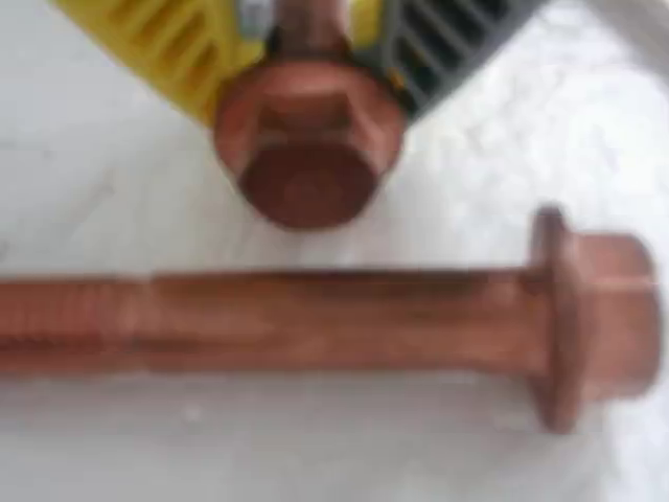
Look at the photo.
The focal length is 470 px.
Seen from the camera, point (30, 458) lies at a depth of 5.5 inches.
